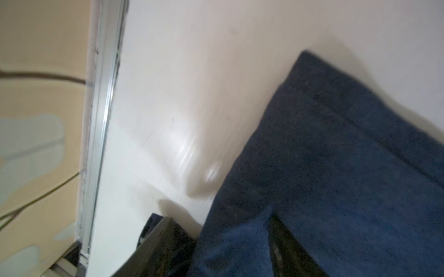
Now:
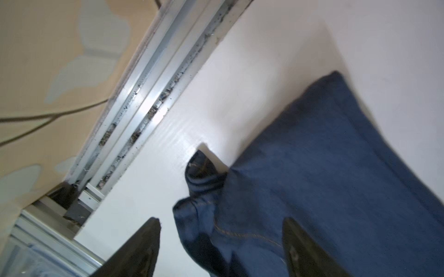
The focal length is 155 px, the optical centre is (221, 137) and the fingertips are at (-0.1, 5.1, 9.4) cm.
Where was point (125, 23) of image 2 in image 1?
[49, 115]
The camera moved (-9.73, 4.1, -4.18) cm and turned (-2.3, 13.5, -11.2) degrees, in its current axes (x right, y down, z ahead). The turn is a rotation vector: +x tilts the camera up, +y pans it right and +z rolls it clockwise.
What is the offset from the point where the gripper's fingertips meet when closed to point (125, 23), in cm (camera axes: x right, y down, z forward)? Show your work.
Match in image 1: (49, 115)
Lens distortion: small
Without the rotation = (49, 115) rotated by (2.3, -13.5, 11.2) degrees = (-55, 47)
Disparity in x = -55 - 125 = -180 px
Pixels from centre = -55 - 221 = -276 px
Depth = (focal length * move right - pixels from centre * move ahead) / disparity = (155 * (-9.73) - (-276) * (-4.18)) / (-180) = (-1508.15 - 1153.68) / (-180) = -2661.83 / (-180) = 14.8 cm
Right of the camera ≈ -9.2 cm
Down from the camera ≈ -10.3 cm
Offset = (right, down, depth) - fingertips = (-9.2, -10.3, 14.8) - (-0.1, 5.1, 9.4) = (-9.1, -15.4, 5.4) cm
If I closed now, would that point be between the fingertips? no
